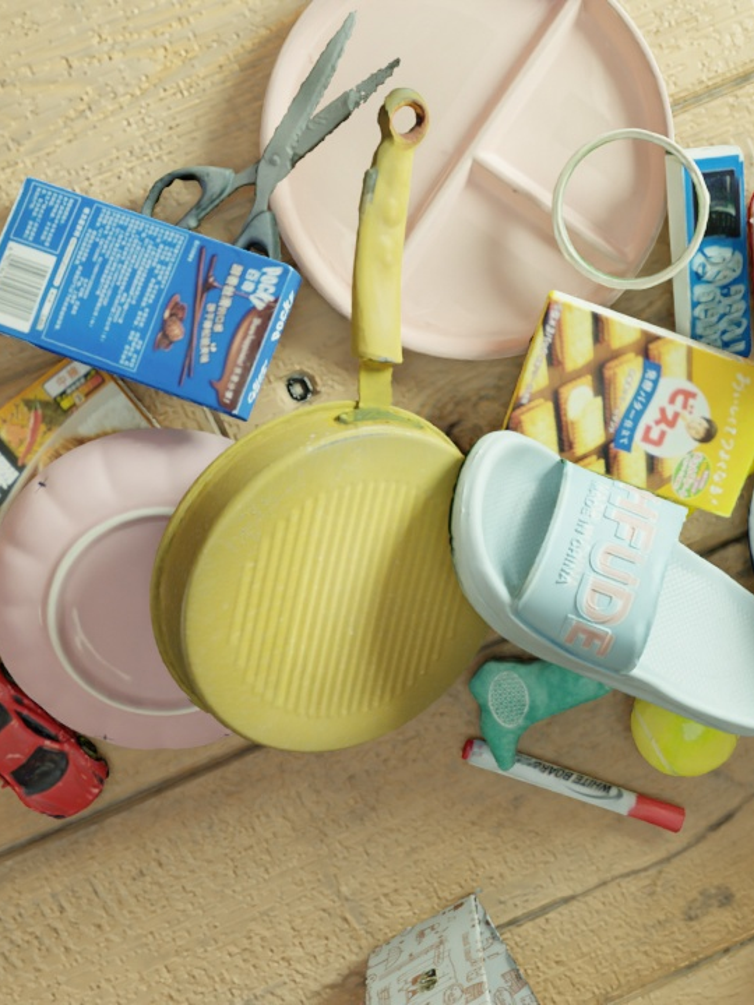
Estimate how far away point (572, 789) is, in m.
0.782
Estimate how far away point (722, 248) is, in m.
0.724
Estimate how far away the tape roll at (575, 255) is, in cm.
70.3
